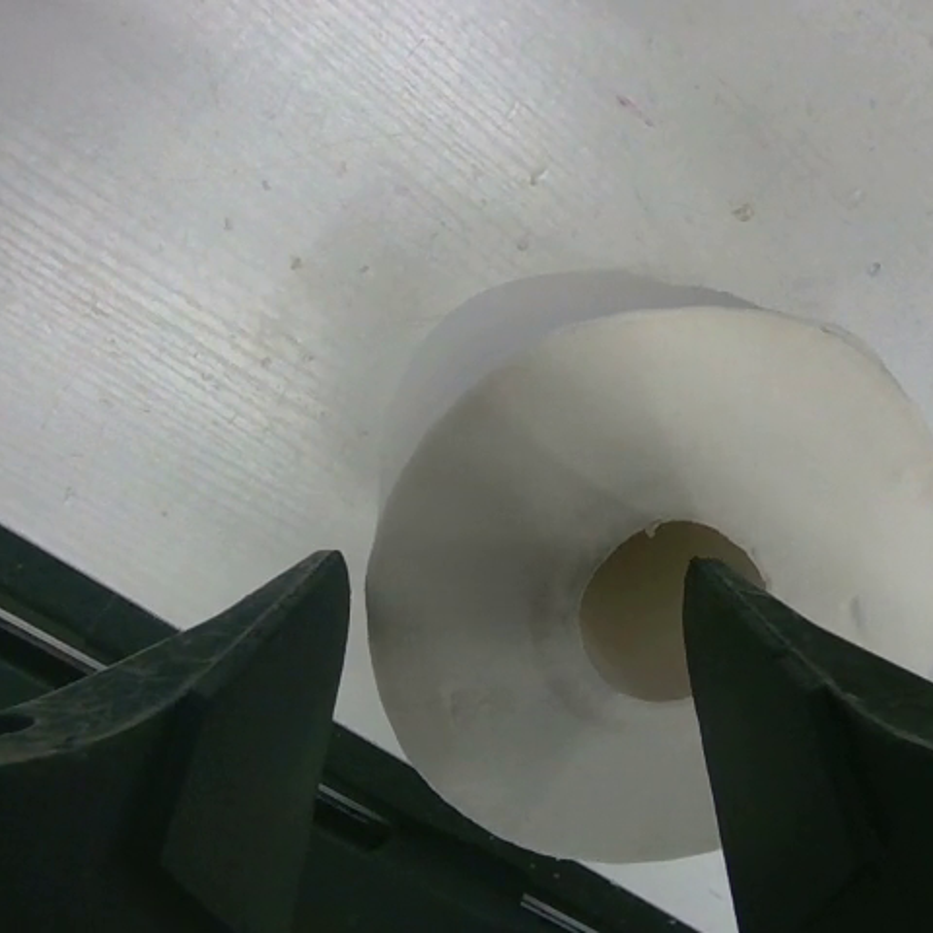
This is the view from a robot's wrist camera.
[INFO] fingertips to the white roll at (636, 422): 34 mm
